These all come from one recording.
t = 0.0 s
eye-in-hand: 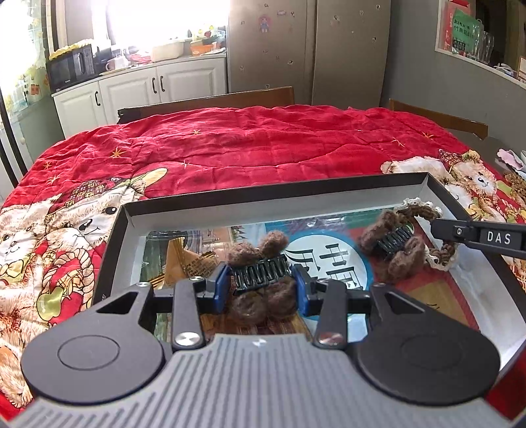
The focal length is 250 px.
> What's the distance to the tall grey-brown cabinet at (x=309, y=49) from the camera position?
105.9 centimetres
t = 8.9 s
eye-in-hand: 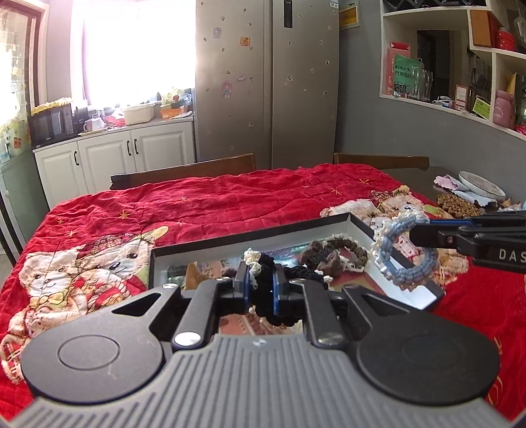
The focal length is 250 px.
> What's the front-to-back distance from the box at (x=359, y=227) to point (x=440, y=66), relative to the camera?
146.0 centimetres
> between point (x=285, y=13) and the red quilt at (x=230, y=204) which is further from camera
Point (x=285, y=13)
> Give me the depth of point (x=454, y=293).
25.7 centimetres
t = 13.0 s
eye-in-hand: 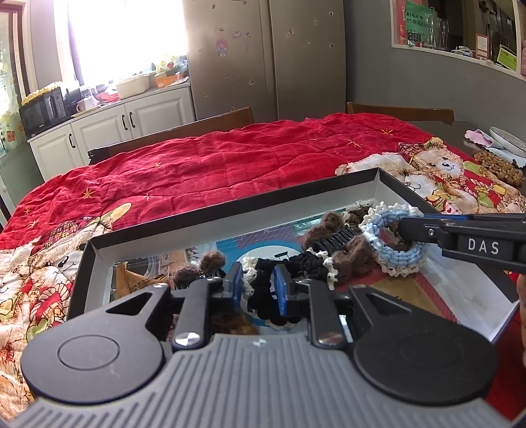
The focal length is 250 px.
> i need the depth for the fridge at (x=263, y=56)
110.9 centimetres
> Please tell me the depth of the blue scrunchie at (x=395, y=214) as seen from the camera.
19.0 centimetres
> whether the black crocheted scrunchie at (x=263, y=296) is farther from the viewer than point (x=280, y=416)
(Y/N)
Y
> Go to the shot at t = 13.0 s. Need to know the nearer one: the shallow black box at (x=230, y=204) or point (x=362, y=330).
Point (x=362, y=330)
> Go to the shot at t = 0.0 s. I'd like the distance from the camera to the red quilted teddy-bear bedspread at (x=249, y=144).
34.1 centimetres
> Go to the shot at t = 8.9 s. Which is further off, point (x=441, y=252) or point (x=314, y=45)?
Point (x=314, y=45)
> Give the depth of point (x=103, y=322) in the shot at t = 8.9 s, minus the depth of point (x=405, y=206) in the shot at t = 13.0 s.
-13.5 centimetres
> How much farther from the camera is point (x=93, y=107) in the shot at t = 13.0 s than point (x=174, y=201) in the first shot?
108.2 centimetres
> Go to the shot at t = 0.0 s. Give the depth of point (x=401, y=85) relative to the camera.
112.5 centimetres
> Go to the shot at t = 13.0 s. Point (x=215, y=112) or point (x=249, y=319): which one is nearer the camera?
Point (x=249, y=319)
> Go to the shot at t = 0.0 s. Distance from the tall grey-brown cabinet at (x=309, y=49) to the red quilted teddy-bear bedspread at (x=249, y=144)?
106.1 centimetres
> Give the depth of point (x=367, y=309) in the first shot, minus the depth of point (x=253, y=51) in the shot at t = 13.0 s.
-99.6 centimetres
